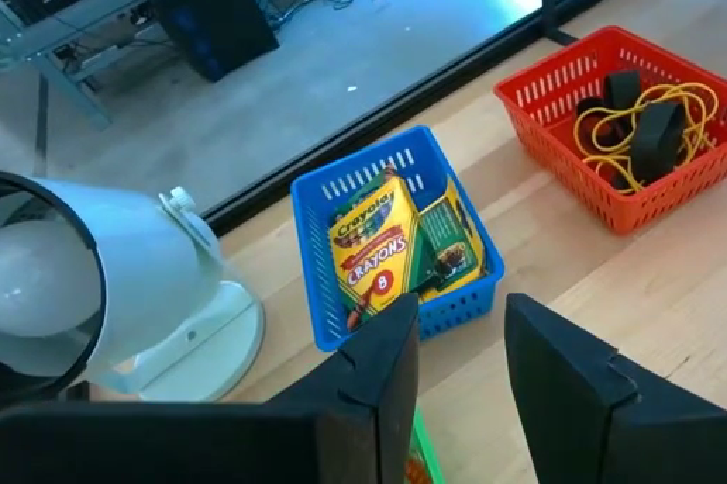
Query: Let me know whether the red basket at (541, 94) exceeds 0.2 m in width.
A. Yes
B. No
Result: B. No
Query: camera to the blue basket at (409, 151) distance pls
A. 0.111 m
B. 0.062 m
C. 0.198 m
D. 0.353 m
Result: D. 0.353 m
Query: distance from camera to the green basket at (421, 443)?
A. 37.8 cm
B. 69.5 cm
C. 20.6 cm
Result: C. 20.6 cm
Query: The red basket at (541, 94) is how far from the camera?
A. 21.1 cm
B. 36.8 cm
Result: B. 36.8 cm
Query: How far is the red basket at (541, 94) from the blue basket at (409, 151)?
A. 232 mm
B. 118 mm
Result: B. 118 mm
